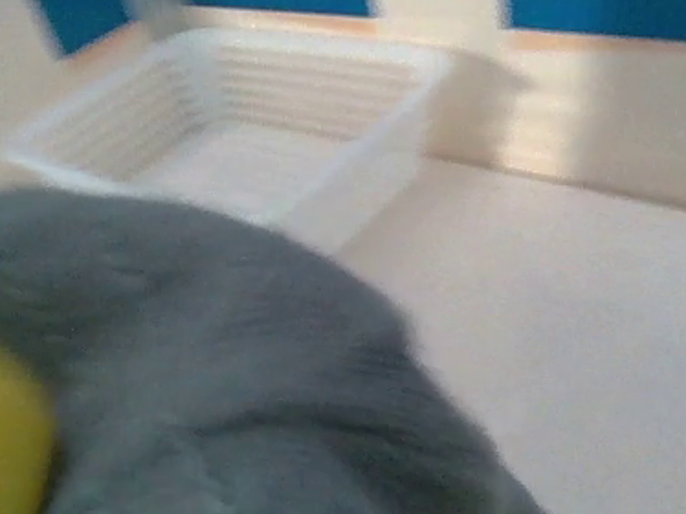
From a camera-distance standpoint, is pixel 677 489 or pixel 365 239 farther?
pixel 365 239

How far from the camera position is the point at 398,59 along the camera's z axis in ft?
2.057

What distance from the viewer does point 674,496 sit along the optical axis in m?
0.364

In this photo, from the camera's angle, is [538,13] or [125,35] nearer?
[538,13]

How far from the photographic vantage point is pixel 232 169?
73.3 cm

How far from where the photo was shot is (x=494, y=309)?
1.658 ft

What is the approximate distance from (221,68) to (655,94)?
0.444 meters

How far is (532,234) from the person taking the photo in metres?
0.562

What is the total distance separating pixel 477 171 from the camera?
2.120ft

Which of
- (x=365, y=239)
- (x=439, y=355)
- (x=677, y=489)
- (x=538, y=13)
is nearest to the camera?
(x=677, y=489)

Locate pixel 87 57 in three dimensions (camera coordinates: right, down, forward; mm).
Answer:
(-258, -199, 749)

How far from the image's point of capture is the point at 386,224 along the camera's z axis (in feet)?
2.008

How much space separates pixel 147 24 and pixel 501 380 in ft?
1.828

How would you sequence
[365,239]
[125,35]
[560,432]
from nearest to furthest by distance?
[560,432] < [365,239] < [125,35]

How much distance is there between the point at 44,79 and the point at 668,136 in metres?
0.565

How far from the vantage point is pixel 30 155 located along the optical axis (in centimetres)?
65.2

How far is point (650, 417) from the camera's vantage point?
1.333 ft

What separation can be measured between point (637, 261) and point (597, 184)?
100mm

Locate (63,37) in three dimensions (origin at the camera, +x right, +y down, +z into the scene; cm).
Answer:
(-27.2, -21.2, 72.4)

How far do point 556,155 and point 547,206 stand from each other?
46 millimetres

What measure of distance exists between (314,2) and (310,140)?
12.9cm

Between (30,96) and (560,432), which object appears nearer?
(560,432)

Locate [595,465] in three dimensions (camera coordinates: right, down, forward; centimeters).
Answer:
(14.0, 11.5, 38.9)
